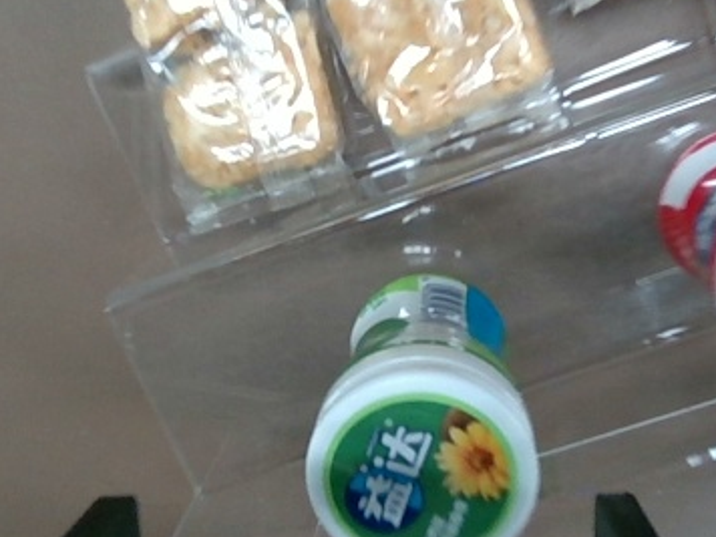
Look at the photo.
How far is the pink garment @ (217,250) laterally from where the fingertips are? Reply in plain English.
This photo doesn't show any pink garment.
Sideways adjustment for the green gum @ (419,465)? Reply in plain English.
The TCP must translate sideways to align with the green gum @ (419,465), by 0.9cm to the right.
